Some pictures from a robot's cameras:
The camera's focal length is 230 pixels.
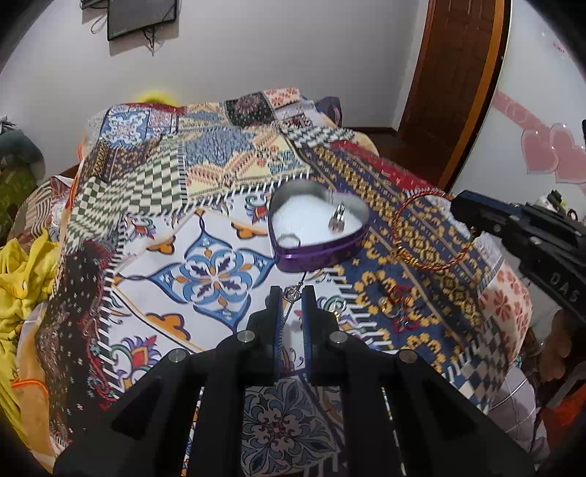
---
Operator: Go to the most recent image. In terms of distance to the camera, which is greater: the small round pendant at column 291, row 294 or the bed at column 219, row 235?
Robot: the bed
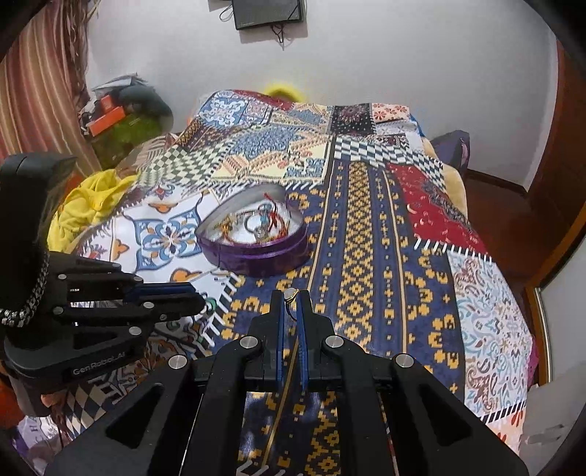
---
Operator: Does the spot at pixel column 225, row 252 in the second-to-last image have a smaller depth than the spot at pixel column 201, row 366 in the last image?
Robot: no
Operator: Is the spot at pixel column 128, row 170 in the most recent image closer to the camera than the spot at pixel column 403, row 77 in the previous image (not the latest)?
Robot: yes
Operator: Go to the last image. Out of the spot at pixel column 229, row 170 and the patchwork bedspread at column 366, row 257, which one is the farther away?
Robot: the spot at pixel column 229, row 170
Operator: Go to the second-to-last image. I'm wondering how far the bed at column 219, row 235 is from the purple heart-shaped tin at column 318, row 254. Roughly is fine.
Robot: 108 mm
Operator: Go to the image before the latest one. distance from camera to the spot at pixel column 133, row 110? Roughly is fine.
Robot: 421 mm
